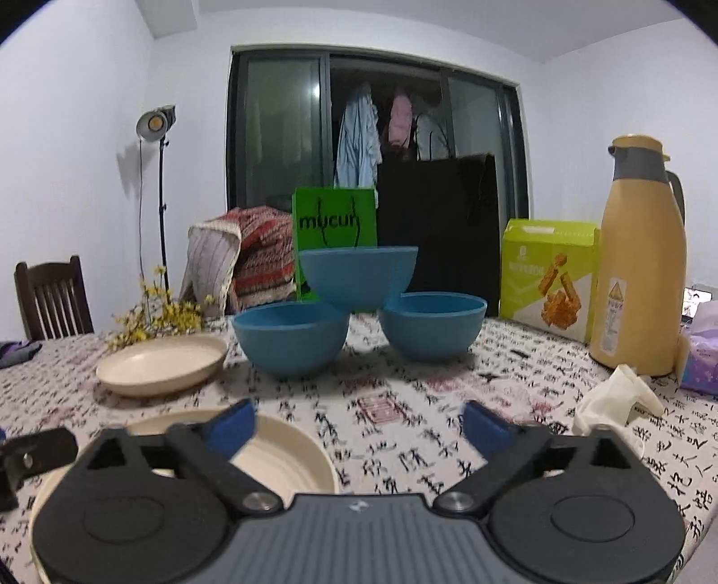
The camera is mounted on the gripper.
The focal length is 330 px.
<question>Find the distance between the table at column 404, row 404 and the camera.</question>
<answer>Estimated at 32.4 centimeters.</answer>
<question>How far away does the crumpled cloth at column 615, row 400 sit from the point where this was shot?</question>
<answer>Close to 23.6 centimeters.</answer>
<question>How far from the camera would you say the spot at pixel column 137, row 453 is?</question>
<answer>6.6 centimeters from the camera.</answer>
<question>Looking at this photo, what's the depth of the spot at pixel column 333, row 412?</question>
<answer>31.7 centimeters.</answer>
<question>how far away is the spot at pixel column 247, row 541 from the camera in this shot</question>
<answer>I'd estimate 4.4 centimeters.</answer>
